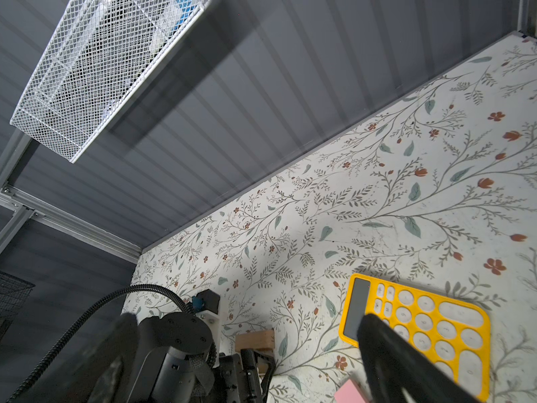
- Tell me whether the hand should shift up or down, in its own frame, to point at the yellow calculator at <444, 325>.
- You'd move down.
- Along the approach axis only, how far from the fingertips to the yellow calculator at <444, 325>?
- About 0.098 m along the axis.
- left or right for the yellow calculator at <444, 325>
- From what I can see, right.
